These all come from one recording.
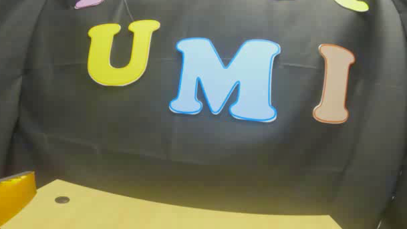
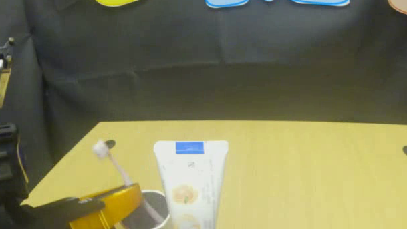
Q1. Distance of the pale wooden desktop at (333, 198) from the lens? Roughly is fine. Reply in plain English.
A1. By my estimate, the pale wooden desktop at (333, 198) is 0.29 meters from the camera.

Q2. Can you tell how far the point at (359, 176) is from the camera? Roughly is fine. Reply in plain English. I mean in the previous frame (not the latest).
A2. The depth of the point at (359, 176) is 0.59 meters.

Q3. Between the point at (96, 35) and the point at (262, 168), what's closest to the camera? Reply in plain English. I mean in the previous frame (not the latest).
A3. Between the point at (96, 35) and the point at (262, 168), the one closer to the camera is the point at (262, 168).

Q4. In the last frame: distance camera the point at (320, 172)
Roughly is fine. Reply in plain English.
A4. The point at (320, 172) has a depth from the camera of 0.36 meters.

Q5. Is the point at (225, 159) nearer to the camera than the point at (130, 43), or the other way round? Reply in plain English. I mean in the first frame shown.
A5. Comparing the point at (130, 43) with the point at (225, 159), the nearer to the camera is the point at (225, 159).

